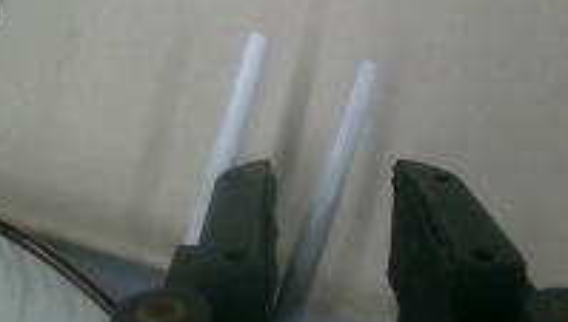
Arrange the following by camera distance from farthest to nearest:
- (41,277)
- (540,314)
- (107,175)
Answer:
(107,175) → (41,277) → (540,314)

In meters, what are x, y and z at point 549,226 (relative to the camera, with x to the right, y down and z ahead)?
(0.057, 0.014, 0.133)

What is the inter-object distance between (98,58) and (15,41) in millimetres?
19

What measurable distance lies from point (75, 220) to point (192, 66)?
4.2 centimetres

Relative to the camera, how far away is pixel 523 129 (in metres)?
0.13

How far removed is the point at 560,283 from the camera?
0.13 metres

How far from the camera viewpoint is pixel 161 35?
0.14 m

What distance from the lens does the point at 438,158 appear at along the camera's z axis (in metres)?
0.14

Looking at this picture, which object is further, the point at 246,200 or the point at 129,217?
the point at 129,217

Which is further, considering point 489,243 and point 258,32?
point 258,32

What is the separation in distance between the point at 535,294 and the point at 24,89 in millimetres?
113

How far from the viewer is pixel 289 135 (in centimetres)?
13.6

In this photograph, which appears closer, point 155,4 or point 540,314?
point 540,314

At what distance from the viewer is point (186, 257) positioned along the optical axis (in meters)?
0.08

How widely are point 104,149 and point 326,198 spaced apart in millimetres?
50

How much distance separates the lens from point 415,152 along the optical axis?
0.14m

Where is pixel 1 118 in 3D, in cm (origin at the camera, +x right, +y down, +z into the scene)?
(-6.3, -1.0, 13.7)

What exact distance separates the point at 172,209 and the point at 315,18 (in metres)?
0.05

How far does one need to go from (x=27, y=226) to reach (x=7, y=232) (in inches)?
0.83

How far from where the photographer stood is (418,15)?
137mm

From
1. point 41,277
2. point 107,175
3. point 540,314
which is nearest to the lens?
point 540,314

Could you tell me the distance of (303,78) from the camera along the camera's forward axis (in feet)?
0.45

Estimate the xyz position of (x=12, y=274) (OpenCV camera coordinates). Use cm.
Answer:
(-5.1, 2.2, 11.5)
